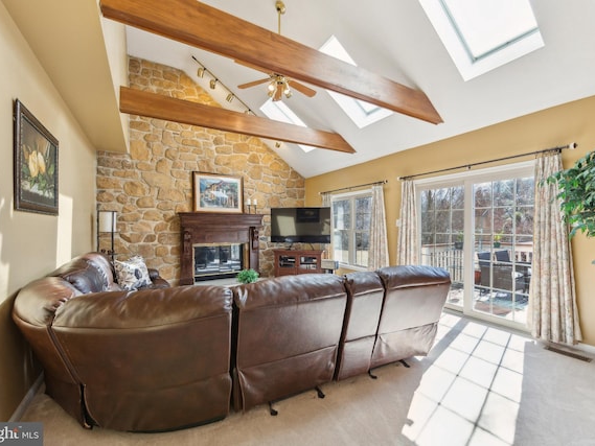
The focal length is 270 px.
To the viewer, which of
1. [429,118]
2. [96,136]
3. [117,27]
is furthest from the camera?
[96,136]

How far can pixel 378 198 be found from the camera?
4.83 m

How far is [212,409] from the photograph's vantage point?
160 centimetres

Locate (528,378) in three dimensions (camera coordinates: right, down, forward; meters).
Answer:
(1.82, 1.23, 2.10)

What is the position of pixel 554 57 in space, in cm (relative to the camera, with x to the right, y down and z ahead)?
(232, -149, 240)

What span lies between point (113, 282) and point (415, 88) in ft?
14.1

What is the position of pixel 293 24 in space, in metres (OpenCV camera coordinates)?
(-0.04, -2.41, 3.33)

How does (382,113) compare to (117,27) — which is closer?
(117,27)

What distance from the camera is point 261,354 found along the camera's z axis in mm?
1619

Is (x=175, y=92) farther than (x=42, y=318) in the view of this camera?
Yes

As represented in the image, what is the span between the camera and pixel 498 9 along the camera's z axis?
2.47 meters

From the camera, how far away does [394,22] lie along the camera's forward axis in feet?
8.99

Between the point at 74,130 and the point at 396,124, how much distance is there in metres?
4.24

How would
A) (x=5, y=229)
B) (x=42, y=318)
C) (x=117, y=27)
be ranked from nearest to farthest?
1. (x=42, y=318)
2. (x=5, y=229)
3. (x=117, y=27)

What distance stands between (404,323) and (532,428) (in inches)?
34.9

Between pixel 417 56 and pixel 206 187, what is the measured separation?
4.42 m

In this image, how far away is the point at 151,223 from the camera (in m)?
5.37

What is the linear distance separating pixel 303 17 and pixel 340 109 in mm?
1478

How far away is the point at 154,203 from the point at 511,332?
592 centimetres

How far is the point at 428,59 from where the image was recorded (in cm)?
294

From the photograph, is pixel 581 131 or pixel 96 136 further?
pixel 96 136

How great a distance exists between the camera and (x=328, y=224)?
19.5ft

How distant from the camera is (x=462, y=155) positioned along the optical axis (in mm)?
3586
